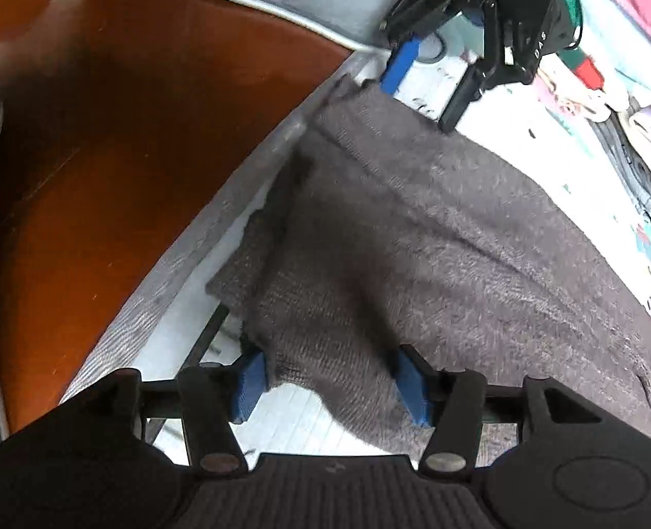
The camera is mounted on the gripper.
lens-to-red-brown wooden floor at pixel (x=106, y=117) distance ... 19.4 centimetres
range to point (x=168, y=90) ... 21.9 centimetres
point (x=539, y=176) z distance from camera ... 37.2 centimetres
